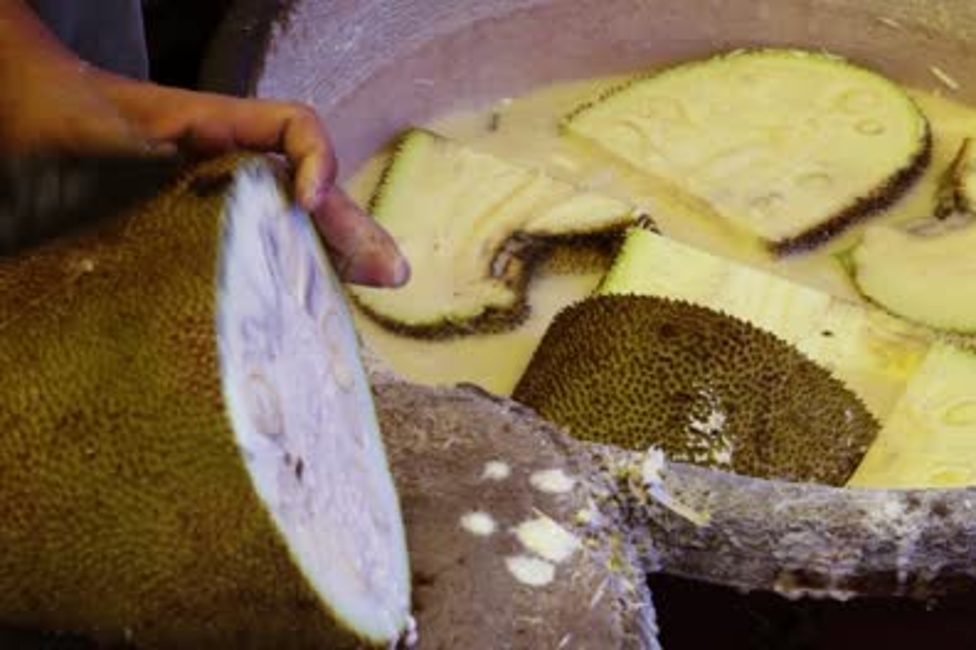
**In three-dimensional space, how far apart are the green spiky jackfruit rind at 696,390 and the sliced jackfruit piece at 770,139? Report lengths in m. Digits only.**
0.29

**Which is more close to camera, the sliced jackfruit piece at 770,139 or the green spiky jackfruit rind at 696,390?**
green spiky jackfruit rind

**Find the distance between the surface at 642,33 and the surface at 301,70. Report lengths in m. Digits only.**
0.27

